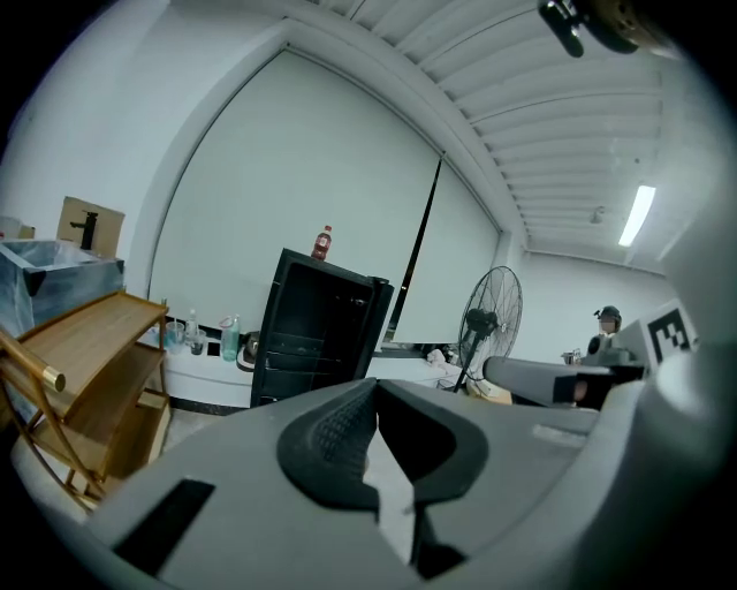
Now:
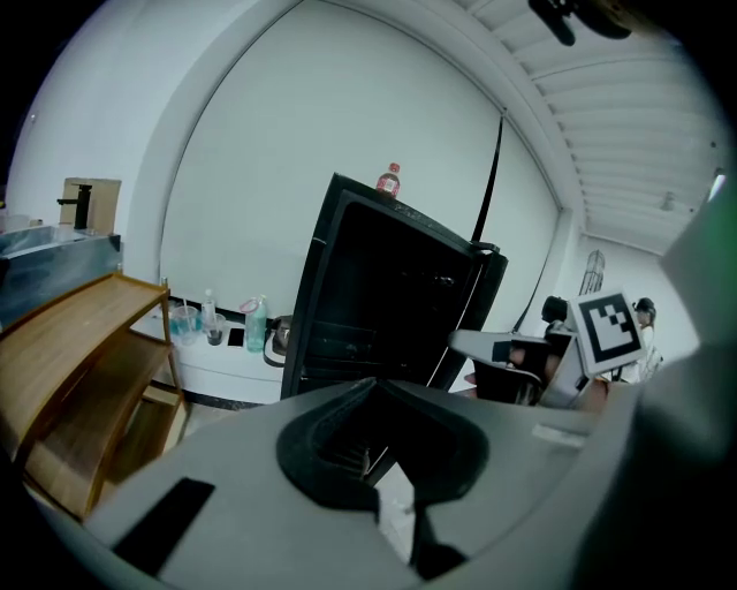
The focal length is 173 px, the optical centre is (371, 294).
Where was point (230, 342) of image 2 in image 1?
[209, 353]
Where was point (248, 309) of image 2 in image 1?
[225, 325]
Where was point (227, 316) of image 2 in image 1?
[207, 331]
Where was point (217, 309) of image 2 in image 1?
[199, 325]
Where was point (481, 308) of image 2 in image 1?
[379, 318]
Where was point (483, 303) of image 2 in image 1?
[380, 315]
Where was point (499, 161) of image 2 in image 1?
[435, 196]
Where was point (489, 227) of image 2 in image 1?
[425, 255]
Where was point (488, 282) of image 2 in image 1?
[382, 302]
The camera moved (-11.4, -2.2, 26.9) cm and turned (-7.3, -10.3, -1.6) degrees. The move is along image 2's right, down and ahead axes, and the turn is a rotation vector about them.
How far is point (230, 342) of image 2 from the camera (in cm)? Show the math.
Same point in image 1: (209, 353)
Lens distortion: too large to triangulate
Estimated depth ~ 67.5 cm
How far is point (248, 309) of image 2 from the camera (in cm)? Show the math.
Same point in image 1: (225, 325)
Lens distortion: too large to triangulate
Estimated depth ~ 62.5 cm
